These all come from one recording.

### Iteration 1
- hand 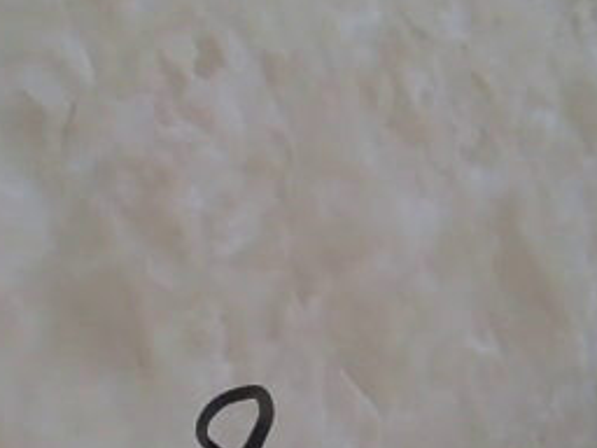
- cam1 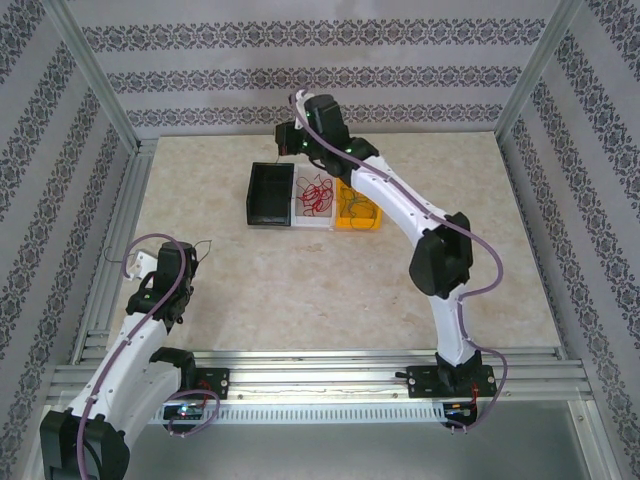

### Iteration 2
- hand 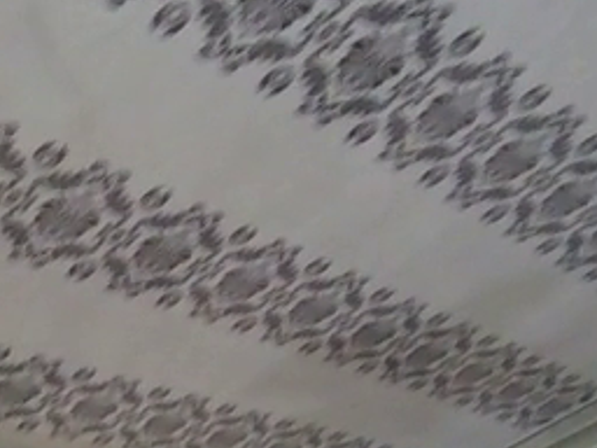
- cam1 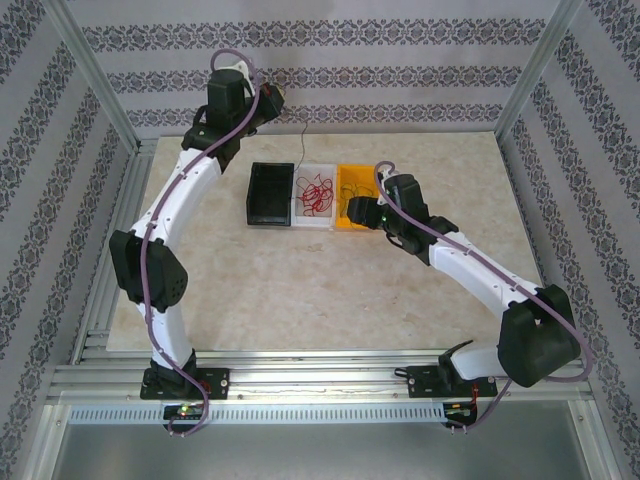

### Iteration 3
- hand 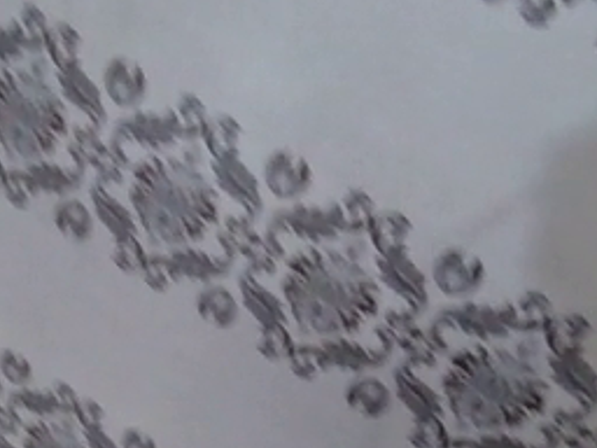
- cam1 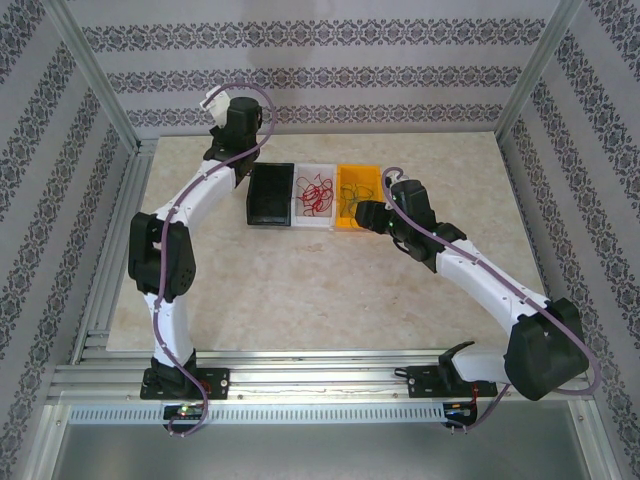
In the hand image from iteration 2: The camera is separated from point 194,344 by 52.4 centimetres.
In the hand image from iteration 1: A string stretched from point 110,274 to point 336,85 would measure 11.1 centimetres.
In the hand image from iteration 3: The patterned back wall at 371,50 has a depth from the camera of 27.2 centimetres.
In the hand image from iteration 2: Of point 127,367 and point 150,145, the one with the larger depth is point 127,367.
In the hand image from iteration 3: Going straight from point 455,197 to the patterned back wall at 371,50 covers 4.9 centimetres.
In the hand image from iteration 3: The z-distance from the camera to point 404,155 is 28.2 centimetres.
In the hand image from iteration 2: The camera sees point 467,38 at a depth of 41.0 centimetres.
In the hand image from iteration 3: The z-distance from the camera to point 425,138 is 27.8 centimetres.
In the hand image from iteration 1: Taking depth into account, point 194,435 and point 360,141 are 11.7 centimetres apart.
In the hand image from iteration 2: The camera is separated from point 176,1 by 34.2 centimetres.
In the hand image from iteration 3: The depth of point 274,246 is 30.5 centimetres.
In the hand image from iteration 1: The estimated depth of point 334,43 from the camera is 30.7 centimetres.
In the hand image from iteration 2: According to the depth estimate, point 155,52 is 35.6 centimetres from the camera.
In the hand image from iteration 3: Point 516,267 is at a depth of 28.6 centimetres.
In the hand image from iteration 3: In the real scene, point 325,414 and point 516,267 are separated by 8.4 centimetres, point to point.
